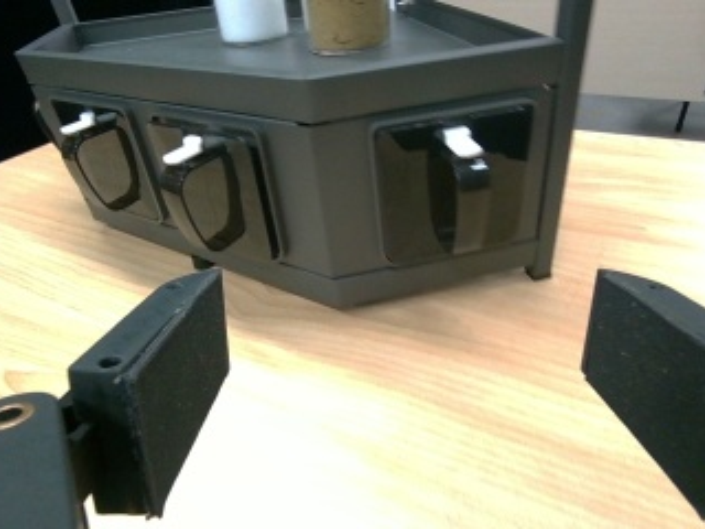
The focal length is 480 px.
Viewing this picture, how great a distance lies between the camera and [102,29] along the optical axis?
397mm

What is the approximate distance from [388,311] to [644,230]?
16.0 centimetres

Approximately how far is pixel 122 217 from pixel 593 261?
0.29m

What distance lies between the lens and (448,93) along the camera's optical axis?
0.18 metres

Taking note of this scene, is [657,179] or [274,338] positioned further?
[657,179]

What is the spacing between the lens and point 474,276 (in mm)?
234

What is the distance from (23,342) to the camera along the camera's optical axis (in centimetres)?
24.5

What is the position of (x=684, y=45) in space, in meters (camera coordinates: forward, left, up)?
(1.186, -0.845, 0.558)

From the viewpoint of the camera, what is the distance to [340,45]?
285 millimetres

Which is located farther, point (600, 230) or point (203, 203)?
point (600, 230)

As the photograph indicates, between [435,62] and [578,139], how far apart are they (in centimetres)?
25.8

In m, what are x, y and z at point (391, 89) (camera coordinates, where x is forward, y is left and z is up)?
(0.177, -0.014, 0.065)

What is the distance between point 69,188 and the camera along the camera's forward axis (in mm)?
408

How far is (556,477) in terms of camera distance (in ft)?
0.52

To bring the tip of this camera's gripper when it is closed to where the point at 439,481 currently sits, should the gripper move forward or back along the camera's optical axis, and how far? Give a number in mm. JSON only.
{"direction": "forward", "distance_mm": 50}

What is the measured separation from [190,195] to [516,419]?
6.31 inches

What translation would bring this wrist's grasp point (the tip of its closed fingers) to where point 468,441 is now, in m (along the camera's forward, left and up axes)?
(0.061, -0.030, -0.058)

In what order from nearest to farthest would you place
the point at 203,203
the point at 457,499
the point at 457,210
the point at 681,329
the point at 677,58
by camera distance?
the point at 681,329, the point at 457,499, the point at 457,210, the point at 203,203, the point at 677,58

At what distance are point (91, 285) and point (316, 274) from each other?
14.8 cm

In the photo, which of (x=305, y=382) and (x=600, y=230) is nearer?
(x=305, y=382)

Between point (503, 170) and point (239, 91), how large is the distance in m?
0.11

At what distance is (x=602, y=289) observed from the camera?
91 mm

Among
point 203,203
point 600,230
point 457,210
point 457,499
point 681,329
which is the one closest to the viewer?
point 681,329

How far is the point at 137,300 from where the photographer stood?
0.875 feet

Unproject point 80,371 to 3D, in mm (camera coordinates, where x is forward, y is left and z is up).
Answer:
(65, 36, -14)

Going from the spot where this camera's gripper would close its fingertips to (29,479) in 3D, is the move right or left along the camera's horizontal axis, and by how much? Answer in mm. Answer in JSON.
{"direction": "left", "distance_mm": 46}

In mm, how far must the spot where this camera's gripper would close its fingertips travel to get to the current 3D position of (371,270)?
109
